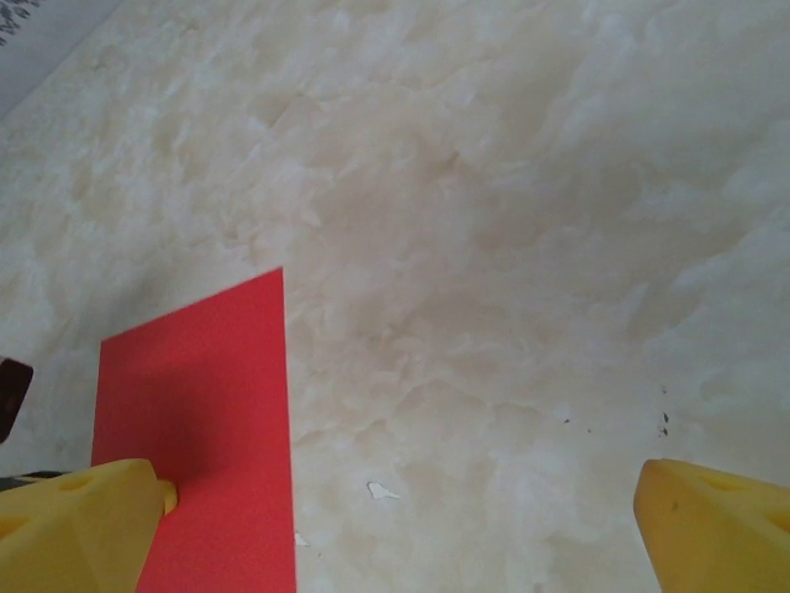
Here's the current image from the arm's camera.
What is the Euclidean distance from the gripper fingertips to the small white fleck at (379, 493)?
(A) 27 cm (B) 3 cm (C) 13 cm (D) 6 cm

(C)

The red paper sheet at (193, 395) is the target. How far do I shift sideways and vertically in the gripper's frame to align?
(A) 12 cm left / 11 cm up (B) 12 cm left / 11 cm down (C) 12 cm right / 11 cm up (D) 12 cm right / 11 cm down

(B)

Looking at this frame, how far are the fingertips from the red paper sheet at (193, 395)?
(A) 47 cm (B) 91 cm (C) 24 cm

(C)

